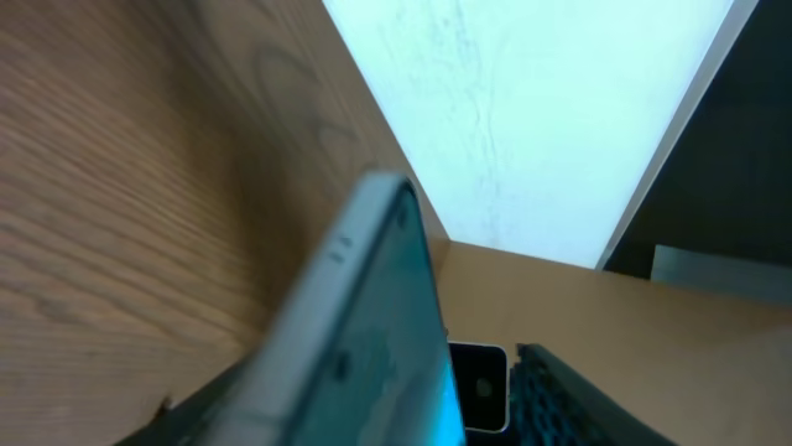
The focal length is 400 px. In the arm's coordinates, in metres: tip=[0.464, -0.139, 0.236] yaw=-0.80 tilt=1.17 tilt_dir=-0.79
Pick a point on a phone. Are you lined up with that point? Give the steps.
Phone: pixel (353, 301)
Going straight down, the gripper lands at: (394, 366)
Gap right in the picture ≈ -0.033 m
Gap up in the picture ≈ 0.045 m
Picture right, in the arm's axes = (cos(yaw), sin(yaw)) = (cos(-0.80), sin(-0.80)) = (0.697, -0.717)
Picture up, in the arm's axes = (-sin(yaw), cos(yaw)) = (0.717, 0.697)
Move = gap right * picture right + gap up * picture up = -0.033 * (0.697, -0.717) + 0.045 * (0.717, 0.697) = (0.009, 0.055) m
Target = tip + move = (0.464, -0.139) + (0.009, 0.055) = (0.473, -0.084) m
Distance to move = sqrt(0.009^2 + 0.055^2) = 0.056 m
Lined up (within 0.02 m)? 0.056 >= 0.02, so no
